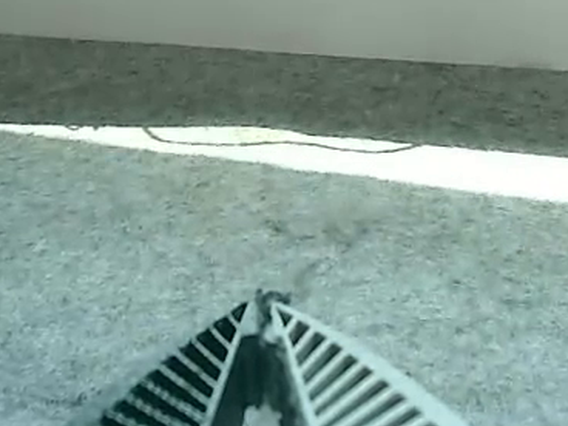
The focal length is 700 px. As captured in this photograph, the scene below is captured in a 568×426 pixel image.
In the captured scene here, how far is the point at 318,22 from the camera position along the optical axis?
461mm

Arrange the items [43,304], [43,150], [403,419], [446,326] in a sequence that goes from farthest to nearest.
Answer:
1. [43,150]
2. [43,304]
3. [446,326]
4. [403,419]

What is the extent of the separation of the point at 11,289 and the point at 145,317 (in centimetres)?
6.4

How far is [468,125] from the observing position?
1.291 feet

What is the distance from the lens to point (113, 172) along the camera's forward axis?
1.224 feet

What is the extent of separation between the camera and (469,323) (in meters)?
0.275

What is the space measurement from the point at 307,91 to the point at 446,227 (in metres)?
0.149

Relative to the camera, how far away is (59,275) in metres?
0.312

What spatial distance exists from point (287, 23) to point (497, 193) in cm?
20.0

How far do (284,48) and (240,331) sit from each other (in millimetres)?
380

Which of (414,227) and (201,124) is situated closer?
(414,227)

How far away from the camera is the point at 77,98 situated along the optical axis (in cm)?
43.9

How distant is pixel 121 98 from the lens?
1.438 feet

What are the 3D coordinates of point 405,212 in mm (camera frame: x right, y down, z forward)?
(59, 0, 334)

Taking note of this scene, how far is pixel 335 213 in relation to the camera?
13.22 inches

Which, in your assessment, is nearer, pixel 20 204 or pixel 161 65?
pixel 20 204

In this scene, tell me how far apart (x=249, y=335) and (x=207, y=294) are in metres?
0.178

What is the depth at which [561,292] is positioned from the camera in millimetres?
288

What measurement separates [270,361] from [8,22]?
476 mm

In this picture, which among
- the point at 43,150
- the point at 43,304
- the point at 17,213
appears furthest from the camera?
the point at 43,150

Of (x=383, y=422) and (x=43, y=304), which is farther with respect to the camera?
(x=43, y=304)

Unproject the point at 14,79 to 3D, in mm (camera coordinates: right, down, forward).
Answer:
(-177, -88, 463)

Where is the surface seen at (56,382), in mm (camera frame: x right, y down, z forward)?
(-85, 63, 265)
